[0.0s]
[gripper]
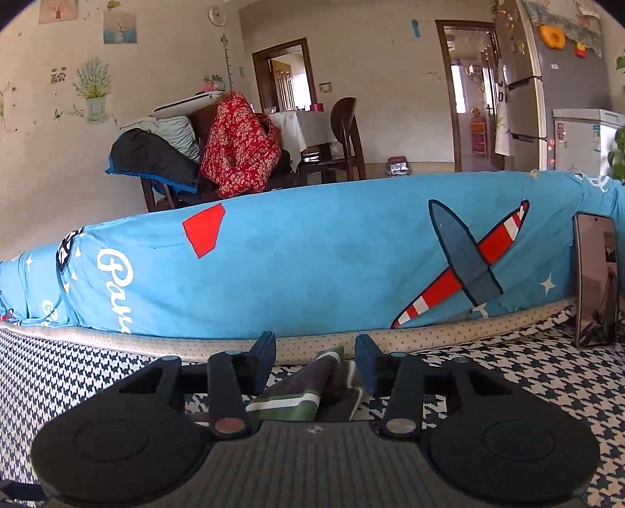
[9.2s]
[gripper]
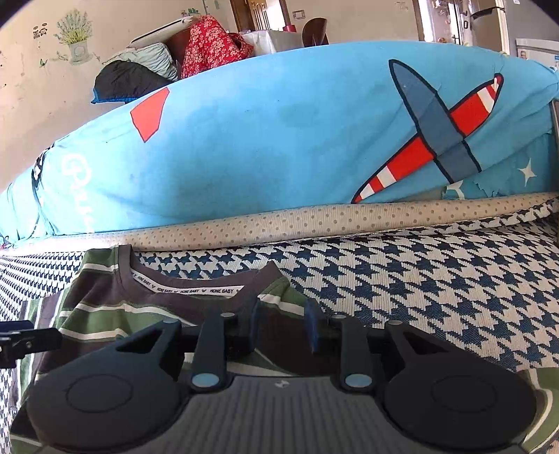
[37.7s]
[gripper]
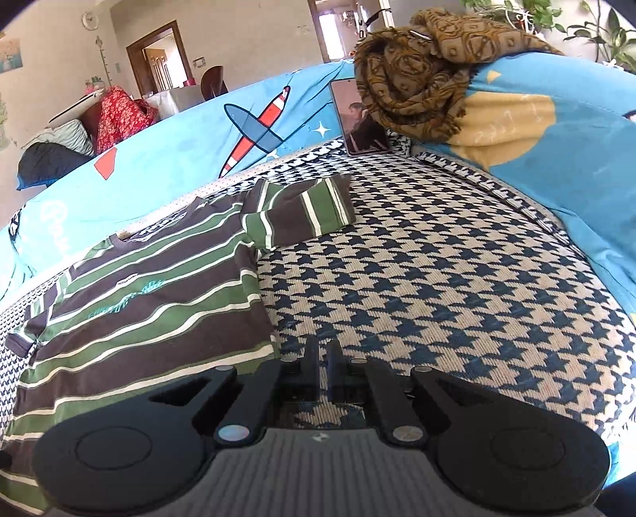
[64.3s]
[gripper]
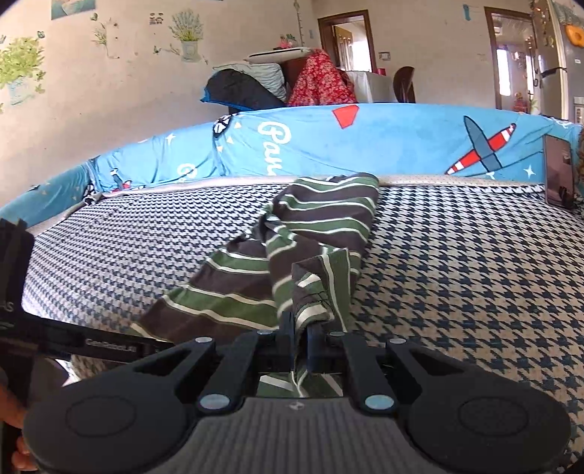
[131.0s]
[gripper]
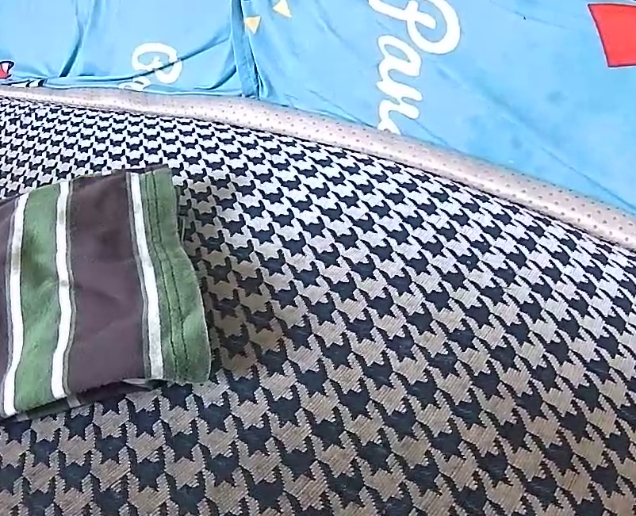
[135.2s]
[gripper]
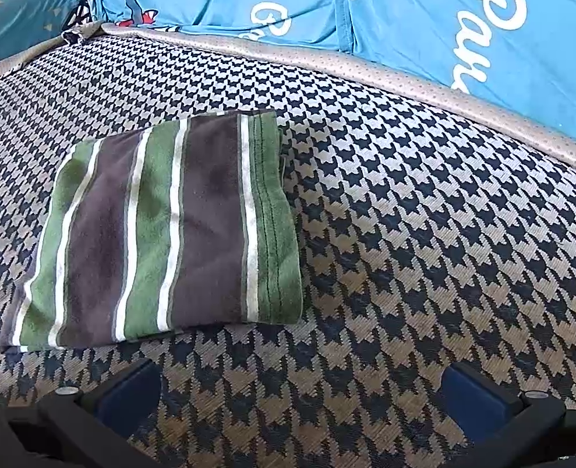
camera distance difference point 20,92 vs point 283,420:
0.41 m
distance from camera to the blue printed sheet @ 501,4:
0.35 m
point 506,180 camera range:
0.31 m
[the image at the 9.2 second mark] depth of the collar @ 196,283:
0.21 m
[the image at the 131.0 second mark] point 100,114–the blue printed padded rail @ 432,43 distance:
0.37 m
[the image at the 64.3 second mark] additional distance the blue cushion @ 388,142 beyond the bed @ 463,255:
0.26 m
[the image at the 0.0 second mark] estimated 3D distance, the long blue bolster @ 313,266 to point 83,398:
0.36 m
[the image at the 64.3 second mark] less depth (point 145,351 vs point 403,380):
point 403,380
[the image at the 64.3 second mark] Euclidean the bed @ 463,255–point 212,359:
0.32 m
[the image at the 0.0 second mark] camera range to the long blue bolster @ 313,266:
0.31 m
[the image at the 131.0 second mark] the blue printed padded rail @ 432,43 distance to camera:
0.48 m
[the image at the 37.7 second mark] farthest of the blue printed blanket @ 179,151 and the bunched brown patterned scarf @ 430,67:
the blue printed blanket
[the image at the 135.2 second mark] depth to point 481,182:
0.31 m
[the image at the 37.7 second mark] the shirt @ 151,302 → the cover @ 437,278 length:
0.27 m
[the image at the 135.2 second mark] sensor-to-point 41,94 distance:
0.59 m
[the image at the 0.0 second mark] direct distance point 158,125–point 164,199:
0.47 m
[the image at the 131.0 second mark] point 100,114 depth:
0.63 m
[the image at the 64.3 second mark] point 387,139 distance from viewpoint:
0.55 m
